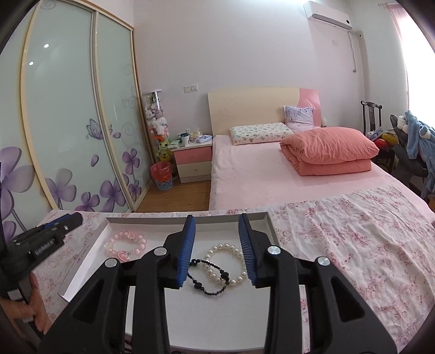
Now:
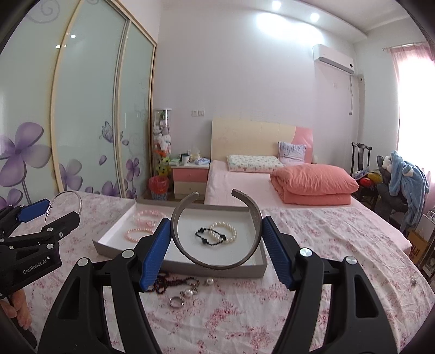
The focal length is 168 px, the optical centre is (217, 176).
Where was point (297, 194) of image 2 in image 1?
[315, 164]
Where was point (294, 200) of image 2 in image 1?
[311, 172]
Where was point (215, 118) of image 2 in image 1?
[213, 90]
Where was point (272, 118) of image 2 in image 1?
[273, 82]
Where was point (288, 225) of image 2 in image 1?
[323, 231]
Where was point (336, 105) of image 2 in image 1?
[339, 63]
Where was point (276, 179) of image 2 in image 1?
[288, 148]
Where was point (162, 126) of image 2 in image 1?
[155, 109]
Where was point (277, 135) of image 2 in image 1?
[281, 99]
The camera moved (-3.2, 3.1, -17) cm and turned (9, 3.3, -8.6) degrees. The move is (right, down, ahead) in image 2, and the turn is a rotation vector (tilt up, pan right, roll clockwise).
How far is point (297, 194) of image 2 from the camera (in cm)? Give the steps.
In image 1: (315, 164)
Lens distortion: too large to triangulate
Depth by eye: about 111.7 cm
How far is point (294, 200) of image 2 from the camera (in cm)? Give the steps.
In image 1: (311, 172)
Lens distortion: too large to triangulate
Depth by eye: about 115.4 cm
